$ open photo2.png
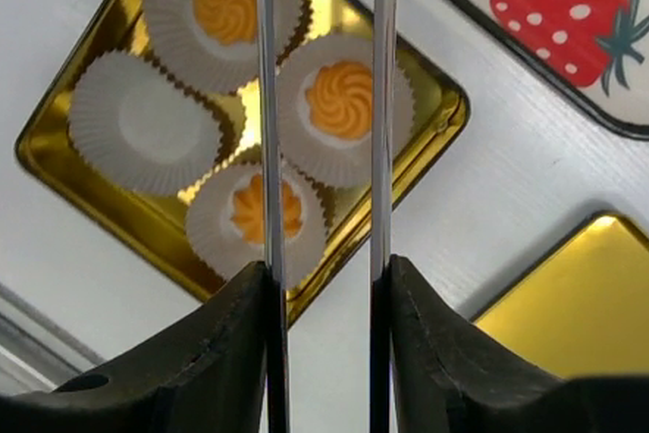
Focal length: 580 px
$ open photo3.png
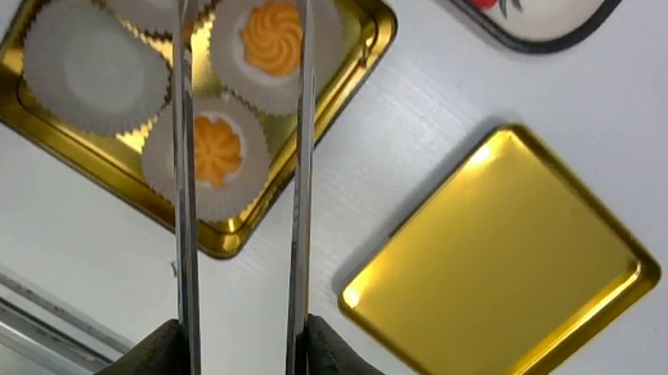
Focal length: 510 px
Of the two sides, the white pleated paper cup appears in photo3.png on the left.
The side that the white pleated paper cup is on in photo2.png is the left.
